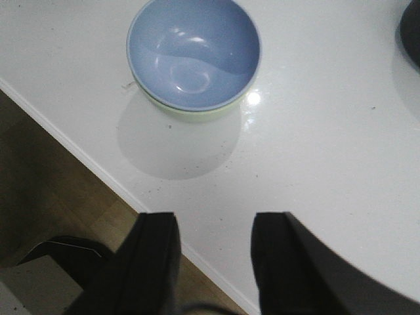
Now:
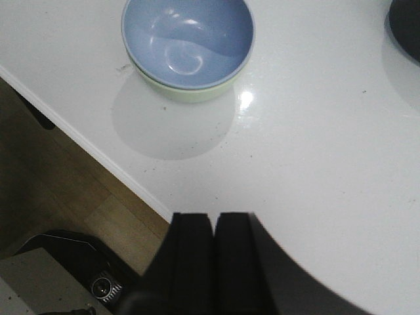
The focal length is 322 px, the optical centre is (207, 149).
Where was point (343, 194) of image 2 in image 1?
[352, 216]
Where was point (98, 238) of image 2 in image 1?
[103, 244]
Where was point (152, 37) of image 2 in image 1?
[158, 55]
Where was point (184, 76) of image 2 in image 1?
[189, 94]
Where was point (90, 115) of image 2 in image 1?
[95, 133]
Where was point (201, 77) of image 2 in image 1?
[206, 94]
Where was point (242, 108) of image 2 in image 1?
[248, 125]
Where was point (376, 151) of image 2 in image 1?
[386, 170]
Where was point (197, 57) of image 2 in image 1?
[203, 75]
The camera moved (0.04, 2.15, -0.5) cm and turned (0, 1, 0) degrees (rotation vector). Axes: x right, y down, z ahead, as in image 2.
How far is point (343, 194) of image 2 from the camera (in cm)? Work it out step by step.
Match in image 1: (352, 216)
Lens distortion: small
Corrected for the turn = (352, 216) rotated by (0, -1, 0) degrees = (345, 215)
Parallax in y = 215 - 194 = 21 px
Pixels from centre = 215 - 149 = 66 px
Depth = (focal length * move down - pixels from centre * move ahead) / parallax = (322 * 2.15 - 66 * (-0.5)) / 21 = (692.3 - (-33)) / 21 = 725.3 / 21 = 34.5 cm
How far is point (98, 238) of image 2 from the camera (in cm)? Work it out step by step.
Match in image 1: (103, 244)
Lens distortion: small
Corrected for the turn = (103, 244) rotated by (0, -1, 0) degrees = (97, 245)
Parallax in y = 245 - 238 = 7 px, too small to triangulate
Depth by eye ~ 109.7 cm
